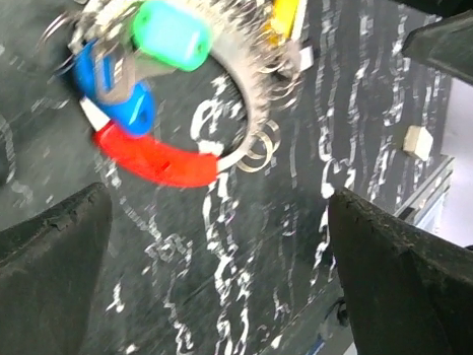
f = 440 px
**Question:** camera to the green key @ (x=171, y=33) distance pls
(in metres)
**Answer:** 0.184 metres.

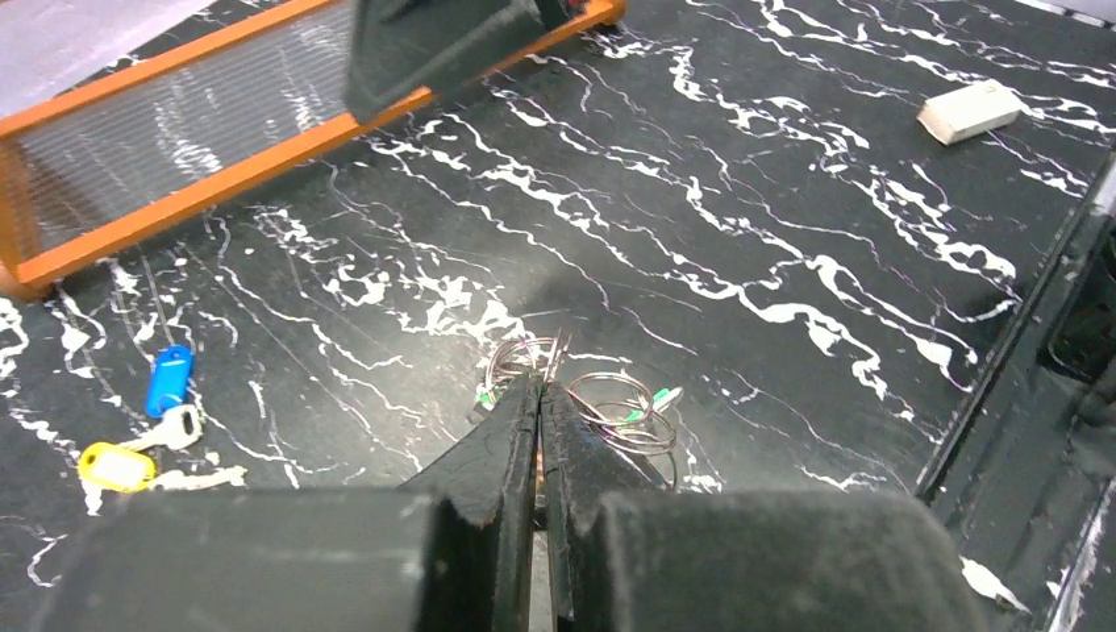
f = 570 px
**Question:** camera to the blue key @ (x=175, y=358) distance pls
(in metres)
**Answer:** 0.355 metres.

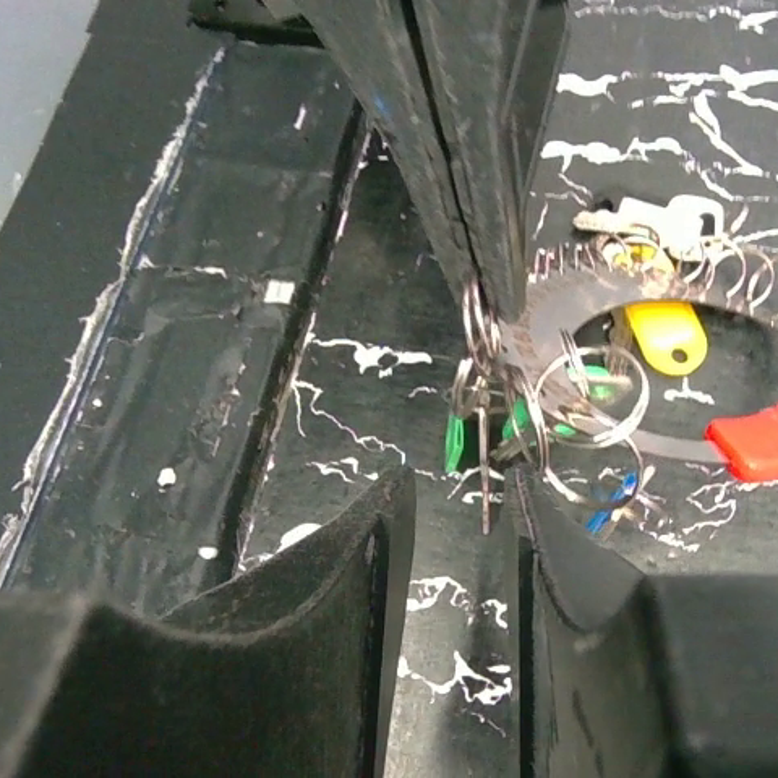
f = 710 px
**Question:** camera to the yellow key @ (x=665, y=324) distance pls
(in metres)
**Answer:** 0.234 metres.

